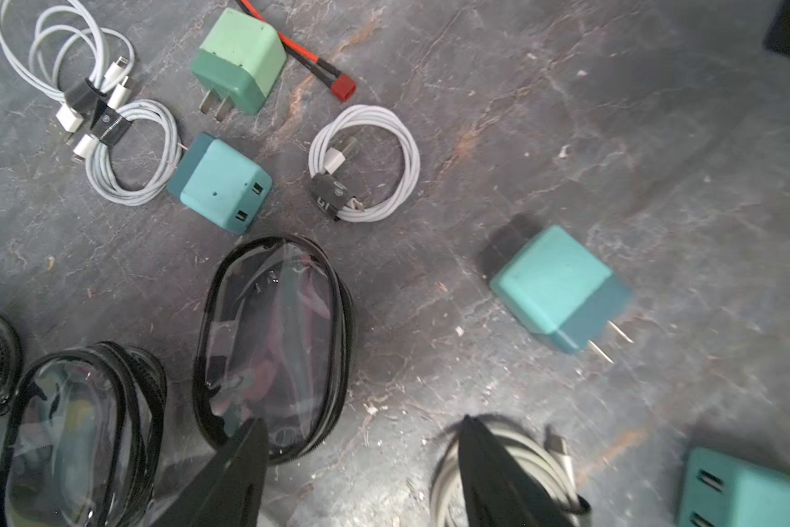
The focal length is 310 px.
Operator: Which way, right or left, would I slide the gripper in a photo edit to move it toward the teal plug adapter at (558, 288)?
A) left
B) right
Robot: B
Operator: If the green adapter at (237, 65) slid steadily rightward across the picture while the teal plug adapter at (558, 288) stayed put, would their side-to-side gap shrink at first?
A) no
B) yes
Robot: B
